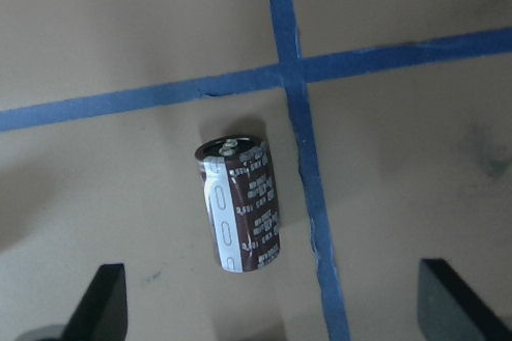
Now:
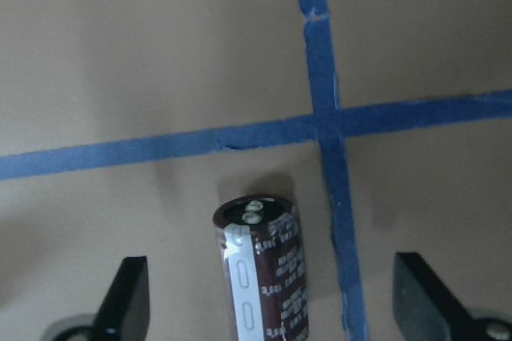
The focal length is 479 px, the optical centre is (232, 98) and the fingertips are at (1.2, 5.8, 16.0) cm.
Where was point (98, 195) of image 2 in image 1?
[98, 140]
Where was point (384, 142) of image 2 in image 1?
[340, 86]
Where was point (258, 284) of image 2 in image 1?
[233, 205]
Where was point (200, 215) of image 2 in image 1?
[185, 153]
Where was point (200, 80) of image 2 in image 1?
[181, 37]
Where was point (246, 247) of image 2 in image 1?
[221, 174]
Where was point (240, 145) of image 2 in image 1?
[218, 93]
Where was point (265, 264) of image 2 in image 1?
[238, 188]
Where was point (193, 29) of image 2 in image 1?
out of view
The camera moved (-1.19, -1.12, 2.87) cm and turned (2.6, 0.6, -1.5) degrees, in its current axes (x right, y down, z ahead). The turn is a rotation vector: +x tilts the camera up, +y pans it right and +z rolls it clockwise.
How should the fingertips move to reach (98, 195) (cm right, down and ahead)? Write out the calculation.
Same point in image 1: (98, 140)
Lens distortion: small
Corrected for the turn = (98, 140) rotated by (-2.6, -0.6, 1.5) degrees = (91, 159)
Shift in y = 159 − 195 = -36 px
Pixels from centre = 159 − 98 = 61 px
Depth = (focal length × move down − pixels from centre × move ahead) ÷ shift = (479 × (-1.12) − 61 × 2.87) ÷ (-36) = (-536.48 − 175.07) ÷ (-36) = -711.55 ÷ (-36) = 19.8 cm
Right of the camera = (x − centre x) × depth ÷ focal length = (98 − 232) × 19.8 ÷ 479 = -5.5 cm
Down from the camera = (y − centre y) × depth ÷ focal length = (195 − 98) × 19.8 ÷ 479 = 4.0 cm
Offset = (right, down, depth) − fingertips = (-5.5, 4.0, 19.8) − (1.2, 5.8, 16.0) = (-6.7, -1.8, 3.8) cm
Between the fingers? no
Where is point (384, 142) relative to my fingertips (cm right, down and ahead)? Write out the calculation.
Same point in image 1: (340, 86)
Lens distortion: small
Corrected for the turn = (340, 86) rotated by (-2.6, -0.6, 1.5) degrees = (335, 111)
Shift in x = 335 − 384 = -49 px
Pixels from centre = 335 − 232 = 103 px
Depth = (focal length × move right − pixels from centre × move ahead) ÷ shift = (479 × (-1.19) − 103 × 2.87) ÷ (-49) = (-570.01 − 295.61) ÷ (-49) = -865.62 ÷ (-49) = 17.7 cm
Right of the camera = (x − centre x) × depth ÷ focal length = (384 − 232) × 17.7 ÷ 479 = 5.6 cm
Down from the camera = (y − centre y) × depth ÷ focal length = (142 − 98) × 17.7 ÷ 479 = 1.6 cm
Offset = (right, down, depth) − fingertips = (5.6, 1.6, 17.7) − (1.2, 5.8, 16.0) = (4.4, -4.2, 1.7) cm
Between the fingers? no
